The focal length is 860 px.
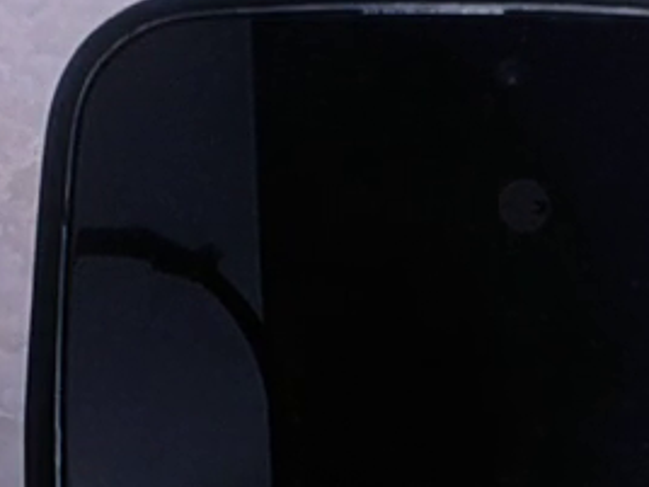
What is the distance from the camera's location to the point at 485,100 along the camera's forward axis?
0.251 ft

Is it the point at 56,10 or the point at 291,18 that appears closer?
the point at 291,18

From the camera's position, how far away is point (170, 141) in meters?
0.078

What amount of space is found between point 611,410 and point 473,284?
0.016 metres

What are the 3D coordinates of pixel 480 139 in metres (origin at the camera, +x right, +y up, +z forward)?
(0.014, 0.009, 0.076)

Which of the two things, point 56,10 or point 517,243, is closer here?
point 517,243

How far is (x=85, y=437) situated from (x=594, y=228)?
1.92 inches

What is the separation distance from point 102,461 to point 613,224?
5.0 cm

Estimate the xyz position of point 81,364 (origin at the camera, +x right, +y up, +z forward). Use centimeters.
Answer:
(-2.2, -1.1, 7.5)

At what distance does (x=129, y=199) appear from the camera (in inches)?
3.04

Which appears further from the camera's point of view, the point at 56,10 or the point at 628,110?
the point at 56,10

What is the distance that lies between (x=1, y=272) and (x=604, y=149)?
0.767 ft

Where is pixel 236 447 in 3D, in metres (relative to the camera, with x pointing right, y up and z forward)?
(-0.008, -0.017, 0.072)

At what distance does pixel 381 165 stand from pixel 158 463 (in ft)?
0.107

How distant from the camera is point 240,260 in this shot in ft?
0.246

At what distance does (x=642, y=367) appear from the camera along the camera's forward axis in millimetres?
70

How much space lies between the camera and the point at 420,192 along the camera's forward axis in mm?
75

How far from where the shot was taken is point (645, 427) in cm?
6.9

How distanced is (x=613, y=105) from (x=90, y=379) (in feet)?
0.176

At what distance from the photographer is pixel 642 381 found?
7.0 centimetres

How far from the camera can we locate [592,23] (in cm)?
7.7
